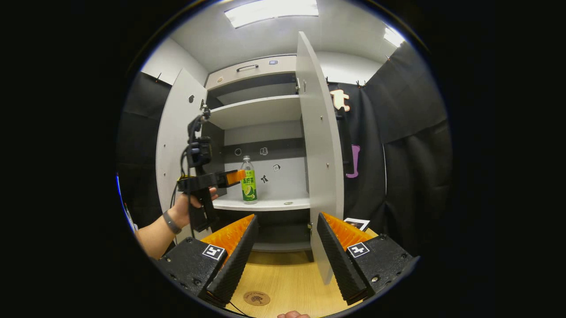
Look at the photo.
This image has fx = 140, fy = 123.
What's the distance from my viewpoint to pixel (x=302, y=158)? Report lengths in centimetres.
roughly 79.2 centimetres
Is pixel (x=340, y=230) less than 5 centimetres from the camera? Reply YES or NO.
NO
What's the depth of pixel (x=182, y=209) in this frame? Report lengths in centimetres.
roughly 20.9 centimetres
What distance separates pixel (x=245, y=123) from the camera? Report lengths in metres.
roughly 0.737 metres
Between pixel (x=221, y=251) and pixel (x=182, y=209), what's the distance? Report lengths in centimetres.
roughly 22.8 centimetres
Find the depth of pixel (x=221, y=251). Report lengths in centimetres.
roughly 6.5 centimetres
